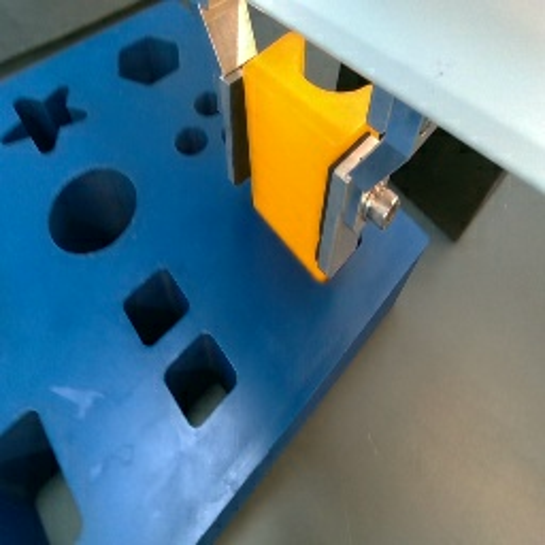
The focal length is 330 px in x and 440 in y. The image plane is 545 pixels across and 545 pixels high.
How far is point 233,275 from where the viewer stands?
15.3cm

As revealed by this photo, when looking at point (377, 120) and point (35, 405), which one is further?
point (35, 405)

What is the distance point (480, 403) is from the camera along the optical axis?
0.183m

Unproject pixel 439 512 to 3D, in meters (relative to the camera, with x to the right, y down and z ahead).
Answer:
(0.084, 0.087, 0.160)

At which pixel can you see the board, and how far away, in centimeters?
(256, 405), 12.9 centimeters

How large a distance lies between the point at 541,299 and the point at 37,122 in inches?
13.02

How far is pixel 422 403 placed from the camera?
18.2 cm

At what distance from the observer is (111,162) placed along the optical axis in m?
0.179

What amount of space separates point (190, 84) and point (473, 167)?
176 millimetres

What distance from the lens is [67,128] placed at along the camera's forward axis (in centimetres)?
18.8

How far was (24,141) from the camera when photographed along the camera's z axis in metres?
0.183

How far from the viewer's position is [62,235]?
0.174 metres

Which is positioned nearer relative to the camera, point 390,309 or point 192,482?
point 192,482

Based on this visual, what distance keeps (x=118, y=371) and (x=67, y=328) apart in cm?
2.8

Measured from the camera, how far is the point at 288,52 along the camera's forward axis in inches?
4.97

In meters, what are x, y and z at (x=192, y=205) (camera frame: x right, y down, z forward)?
(-0.037, -0.026, 0.169)

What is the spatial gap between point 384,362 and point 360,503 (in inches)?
2.30

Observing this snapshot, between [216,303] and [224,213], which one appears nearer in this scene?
[216,303]
